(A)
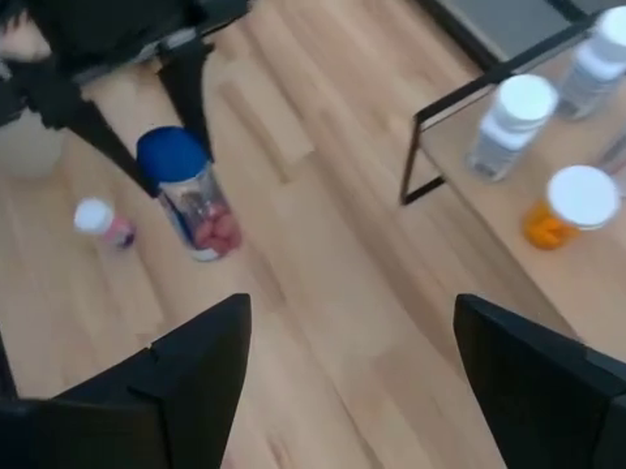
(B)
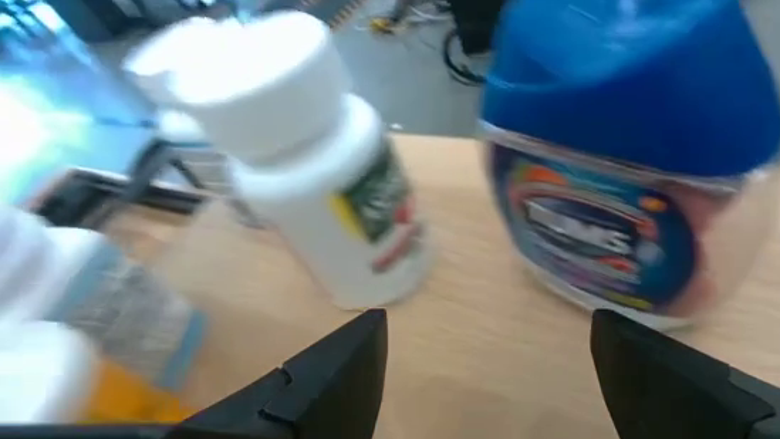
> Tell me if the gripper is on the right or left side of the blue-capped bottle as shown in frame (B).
Left.
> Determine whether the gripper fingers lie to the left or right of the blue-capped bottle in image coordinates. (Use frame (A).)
Right.
